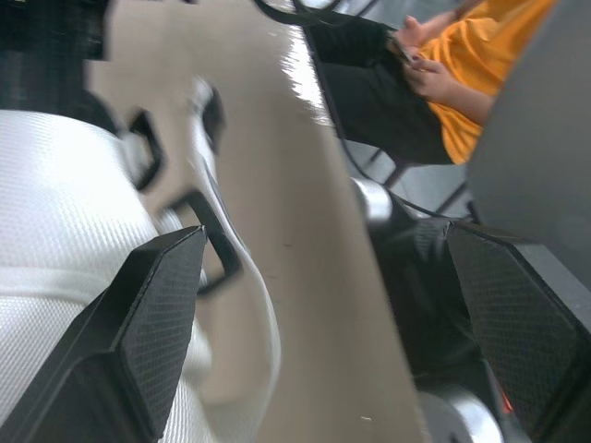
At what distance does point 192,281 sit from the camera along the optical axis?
9.3 cm

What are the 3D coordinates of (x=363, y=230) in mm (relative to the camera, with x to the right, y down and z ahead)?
(40, 8, 225)

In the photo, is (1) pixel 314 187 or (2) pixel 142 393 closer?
(2) pixel 142 393

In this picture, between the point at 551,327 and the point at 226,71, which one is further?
the point at 226,71

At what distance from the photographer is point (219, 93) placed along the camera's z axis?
0.788 feet

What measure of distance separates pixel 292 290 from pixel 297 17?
14.7 centimetres

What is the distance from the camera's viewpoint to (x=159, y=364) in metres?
0.069

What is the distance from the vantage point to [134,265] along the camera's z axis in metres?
0.073

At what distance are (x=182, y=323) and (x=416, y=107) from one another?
0.926 meters

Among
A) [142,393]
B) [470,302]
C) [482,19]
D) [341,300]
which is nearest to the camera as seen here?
[142,393]

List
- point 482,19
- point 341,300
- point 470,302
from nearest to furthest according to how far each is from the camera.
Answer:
point 470,302
point 341,300
point 482,19

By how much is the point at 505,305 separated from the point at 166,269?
72 millimetres

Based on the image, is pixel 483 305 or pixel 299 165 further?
pixel 299 165

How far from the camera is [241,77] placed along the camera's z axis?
25.9cm

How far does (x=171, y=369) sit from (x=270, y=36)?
0.290m

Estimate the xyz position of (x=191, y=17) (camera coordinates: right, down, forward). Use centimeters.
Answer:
(-8.2, -15.2, 27.2)

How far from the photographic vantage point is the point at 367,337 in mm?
185

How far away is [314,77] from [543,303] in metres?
0.264

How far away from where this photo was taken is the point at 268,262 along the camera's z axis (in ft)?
0.606

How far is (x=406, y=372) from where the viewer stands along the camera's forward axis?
0.183 meters

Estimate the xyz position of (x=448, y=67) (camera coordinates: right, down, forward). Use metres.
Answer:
(0.402, -0.401, 0.960)

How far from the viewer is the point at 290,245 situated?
197 mm
